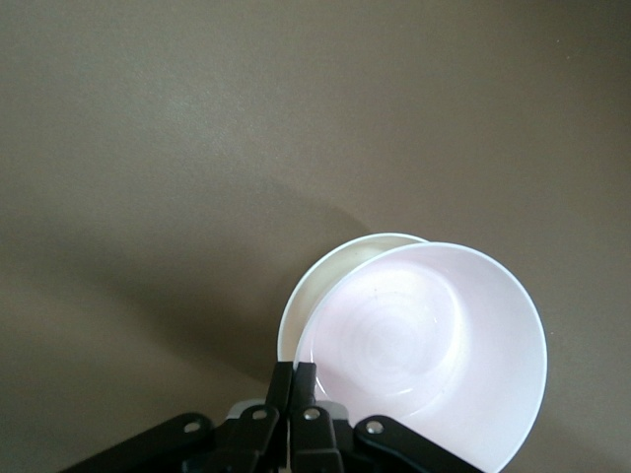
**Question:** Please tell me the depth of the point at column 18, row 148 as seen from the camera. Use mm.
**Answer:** About 198 millimeters.

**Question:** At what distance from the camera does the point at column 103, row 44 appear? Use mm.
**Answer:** About 202 millimeters.

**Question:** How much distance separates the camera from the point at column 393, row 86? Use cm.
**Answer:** About 24.0 centimeters.

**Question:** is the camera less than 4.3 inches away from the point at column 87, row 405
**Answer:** No.

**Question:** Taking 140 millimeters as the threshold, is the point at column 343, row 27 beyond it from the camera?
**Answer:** Yes.

